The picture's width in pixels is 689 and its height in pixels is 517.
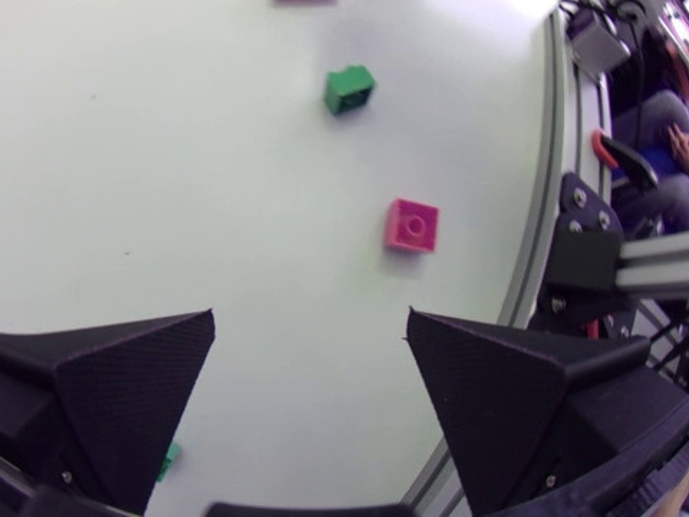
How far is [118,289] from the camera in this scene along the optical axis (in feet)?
0.65

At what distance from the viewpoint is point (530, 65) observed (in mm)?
277

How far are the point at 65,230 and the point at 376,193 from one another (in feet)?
0.83

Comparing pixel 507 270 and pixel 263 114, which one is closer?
pixel 263 114

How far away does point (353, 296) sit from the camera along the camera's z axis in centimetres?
22.8

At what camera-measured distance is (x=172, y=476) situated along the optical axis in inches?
7.69

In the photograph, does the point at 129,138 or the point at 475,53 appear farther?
the point at 475,53

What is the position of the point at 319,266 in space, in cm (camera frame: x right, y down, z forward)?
(-1.7, 0.5, 22.5)

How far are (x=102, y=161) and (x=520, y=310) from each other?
349mm

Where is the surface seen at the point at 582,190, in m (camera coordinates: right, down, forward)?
(0.203, -0.051, 0.217)

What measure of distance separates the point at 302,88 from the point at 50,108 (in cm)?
24.9

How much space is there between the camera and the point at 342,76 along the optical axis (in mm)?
205

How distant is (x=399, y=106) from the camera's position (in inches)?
9.60

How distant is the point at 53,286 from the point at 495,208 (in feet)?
1.23

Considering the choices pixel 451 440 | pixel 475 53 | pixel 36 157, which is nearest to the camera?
pixel 451 440

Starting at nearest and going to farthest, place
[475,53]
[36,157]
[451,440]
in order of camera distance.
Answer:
[451,440] < [36,157] < [475,53]

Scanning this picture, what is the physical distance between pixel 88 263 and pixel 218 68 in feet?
0.63

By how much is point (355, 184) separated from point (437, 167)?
70mm

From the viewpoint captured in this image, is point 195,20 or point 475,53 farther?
point 475,53

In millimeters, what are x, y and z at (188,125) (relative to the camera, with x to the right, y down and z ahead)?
(-118, -101, 215)

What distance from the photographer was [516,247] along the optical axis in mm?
254

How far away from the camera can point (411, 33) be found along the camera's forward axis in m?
0.25

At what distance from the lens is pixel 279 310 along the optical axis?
8.63 inches
